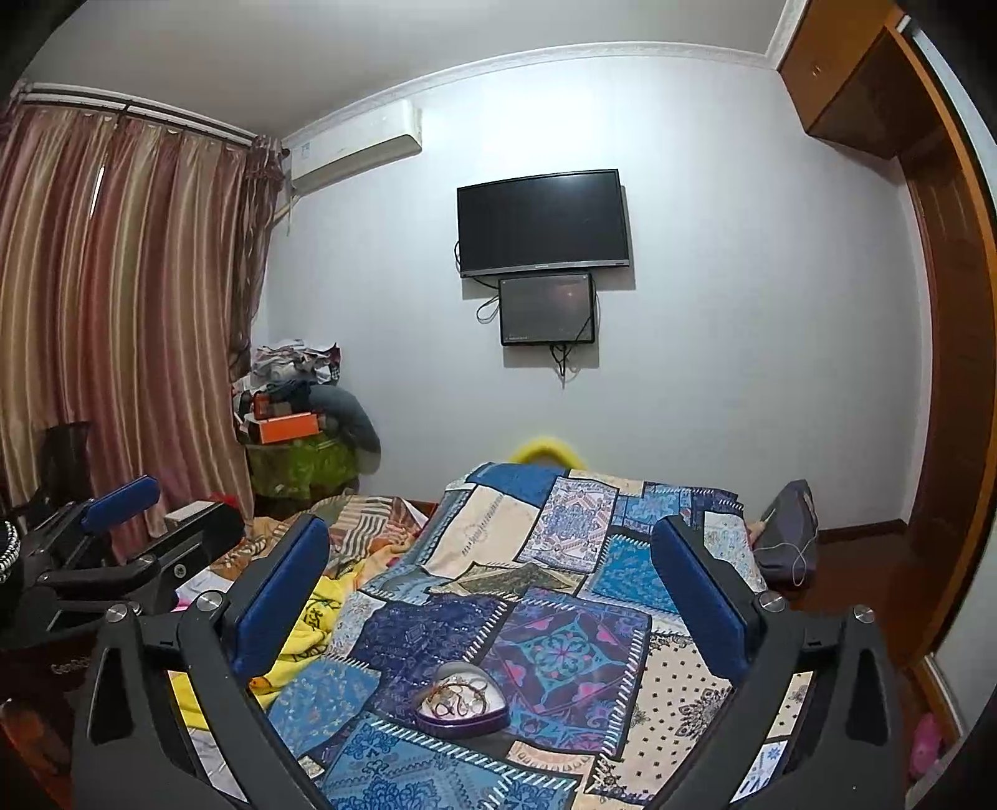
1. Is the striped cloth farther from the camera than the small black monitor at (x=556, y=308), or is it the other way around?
The small black monitor.
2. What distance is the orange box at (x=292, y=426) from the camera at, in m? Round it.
1.58 m.
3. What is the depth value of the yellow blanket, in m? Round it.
0.53 m.
